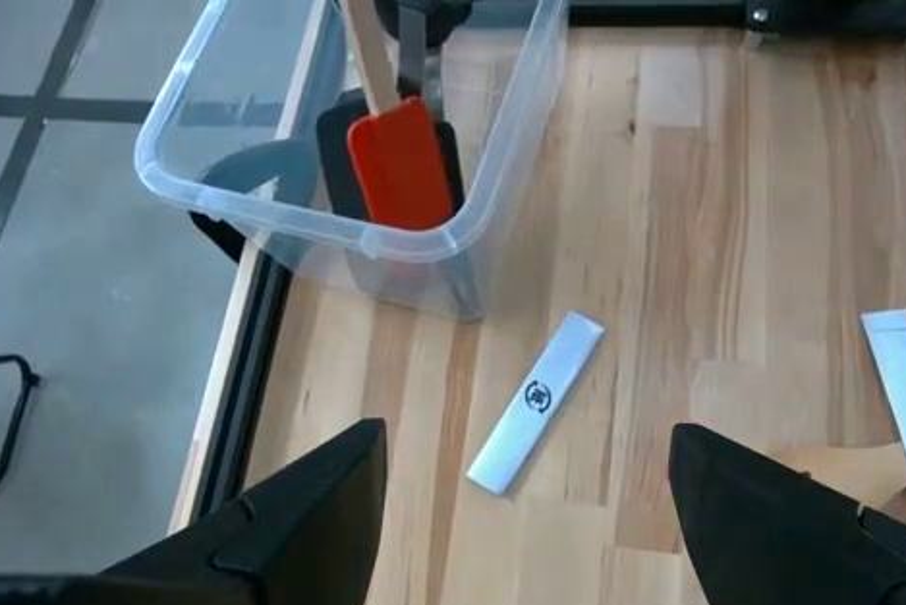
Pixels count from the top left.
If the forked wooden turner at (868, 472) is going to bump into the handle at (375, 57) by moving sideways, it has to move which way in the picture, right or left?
left
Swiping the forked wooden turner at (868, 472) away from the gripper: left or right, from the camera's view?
right
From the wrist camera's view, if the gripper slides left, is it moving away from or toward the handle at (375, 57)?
toward
